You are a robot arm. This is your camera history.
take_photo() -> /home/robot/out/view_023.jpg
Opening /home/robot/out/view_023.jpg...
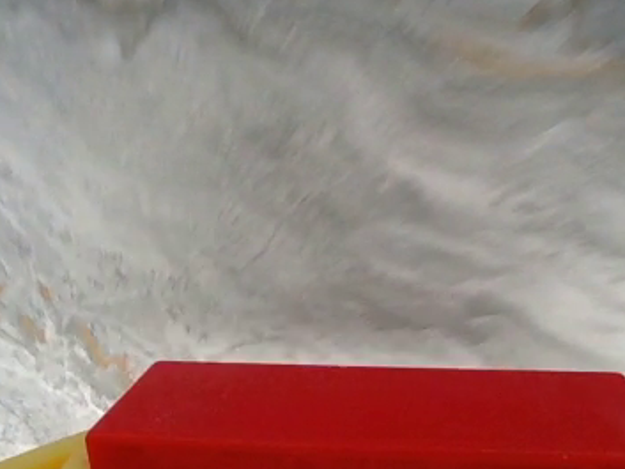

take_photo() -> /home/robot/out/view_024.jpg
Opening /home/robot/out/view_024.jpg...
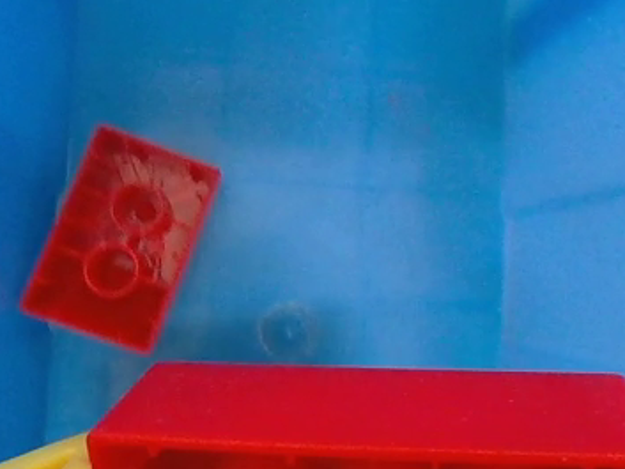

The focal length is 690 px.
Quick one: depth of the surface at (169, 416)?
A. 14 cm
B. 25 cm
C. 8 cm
C
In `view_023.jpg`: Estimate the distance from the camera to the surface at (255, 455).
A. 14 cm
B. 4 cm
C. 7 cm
C
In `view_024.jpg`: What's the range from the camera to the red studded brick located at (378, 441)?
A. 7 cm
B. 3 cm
A
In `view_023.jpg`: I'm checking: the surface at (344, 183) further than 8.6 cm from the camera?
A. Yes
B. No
A
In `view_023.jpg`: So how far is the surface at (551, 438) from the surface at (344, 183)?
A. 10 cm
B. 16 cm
A
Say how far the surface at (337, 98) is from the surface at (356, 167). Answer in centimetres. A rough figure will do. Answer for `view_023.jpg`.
2 cm
